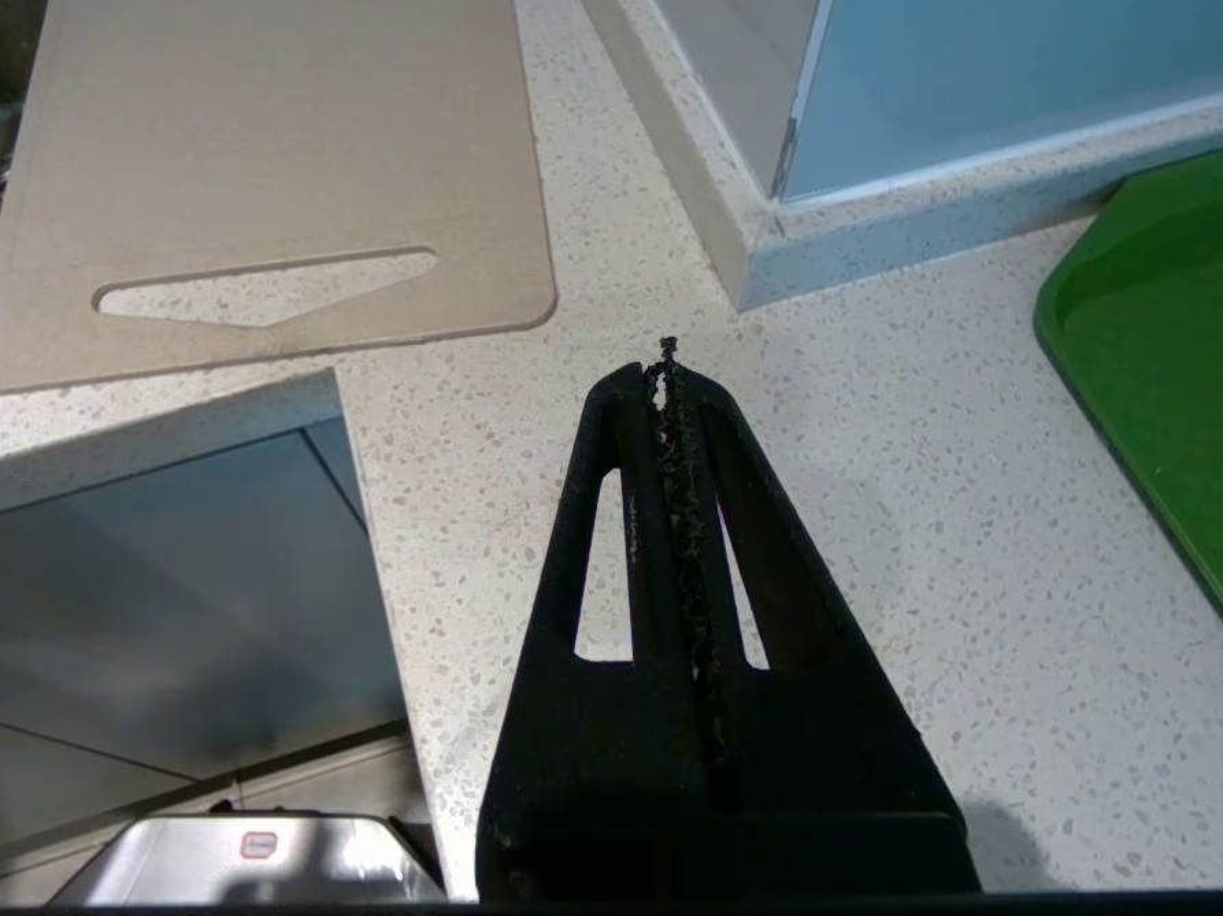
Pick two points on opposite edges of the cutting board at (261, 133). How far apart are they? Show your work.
Real size ≈ 23.7 cm
Edges: (13, 164), (526, 101)
Apparent size = sqrt((526 - 13)^2 + (164 - 101)^2) = 517 px
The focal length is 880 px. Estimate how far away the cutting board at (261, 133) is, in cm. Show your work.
Depth = focal length * real size / apparent size = 880 * 23.7 / 517 = 40.3 cm
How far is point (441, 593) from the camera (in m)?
0.30
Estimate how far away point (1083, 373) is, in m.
0.34
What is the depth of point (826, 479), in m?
0.32
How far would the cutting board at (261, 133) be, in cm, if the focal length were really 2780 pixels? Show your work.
Depth = focal length * real size / apparent size = 2780 * 23.7 / 517 = 127.4 cm
